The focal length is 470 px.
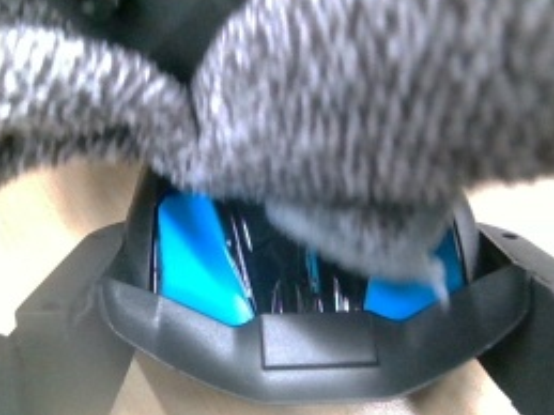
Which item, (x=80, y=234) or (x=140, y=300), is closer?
(x=140, y=300)

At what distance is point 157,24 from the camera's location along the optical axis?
0.199 feet

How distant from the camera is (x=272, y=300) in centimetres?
7.5

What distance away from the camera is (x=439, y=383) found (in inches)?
3.87

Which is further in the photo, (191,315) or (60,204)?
(60,204)

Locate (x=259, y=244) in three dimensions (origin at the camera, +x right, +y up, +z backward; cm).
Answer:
(-0.3, -0.6, -8.0)

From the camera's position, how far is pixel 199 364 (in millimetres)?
66

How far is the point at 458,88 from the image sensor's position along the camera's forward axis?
37 millimetres

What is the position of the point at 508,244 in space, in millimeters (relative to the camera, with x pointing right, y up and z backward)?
(43, -7, -89)

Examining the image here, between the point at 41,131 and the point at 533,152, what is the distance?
0.187 feet

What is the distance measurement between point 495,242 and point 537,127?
0.060m

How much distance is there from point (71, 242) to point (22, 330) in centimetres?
4.9

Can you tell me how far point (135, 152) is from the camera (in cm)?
7.8

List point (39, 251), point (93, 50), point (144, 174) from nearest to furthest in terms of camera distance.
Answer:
point (93, 50) < point (144, 174) < point (39, 251)

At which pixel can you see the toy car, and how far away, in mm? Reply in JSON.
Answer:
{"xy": [232, 251], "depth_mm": 79}

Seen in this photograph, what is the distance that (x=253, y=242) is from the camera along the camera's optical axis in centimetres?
8.0

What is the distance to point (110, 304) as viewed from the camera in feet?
0.239

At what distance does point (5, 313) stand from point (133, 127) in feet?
0.214
